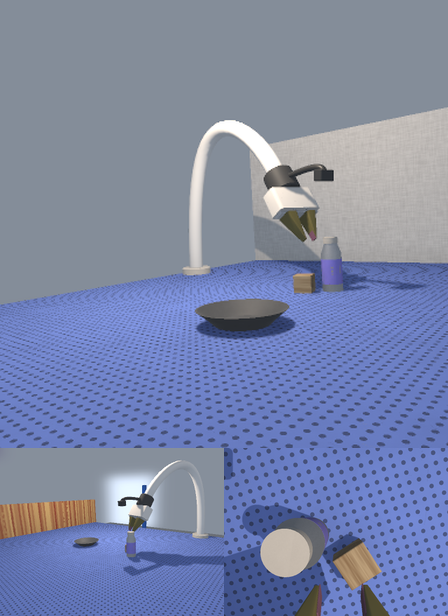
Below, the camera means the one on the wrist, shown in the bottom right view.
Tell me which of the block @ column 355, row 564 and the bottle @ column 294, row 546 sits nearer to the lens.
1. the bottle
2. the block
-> 1. the bottle
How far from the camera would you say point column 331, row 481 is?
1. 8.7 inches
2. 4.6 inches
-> 1. 8.7 inches
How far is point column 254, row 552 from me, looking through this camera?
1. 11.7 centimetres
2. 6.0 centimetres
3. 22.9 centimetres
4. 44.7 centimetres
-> 3. 22.9 centimetres
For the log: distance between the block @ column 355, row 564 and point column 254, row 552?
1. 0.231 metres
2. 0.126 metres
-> 2. 0.126 metres
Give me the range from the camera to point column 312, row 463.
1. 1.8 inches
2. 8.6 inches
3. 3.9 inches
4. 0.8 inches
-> 2. 8.6 inches
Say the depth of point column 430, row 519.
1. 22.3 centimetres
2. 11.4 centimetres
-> 1. 22.3 centimetres
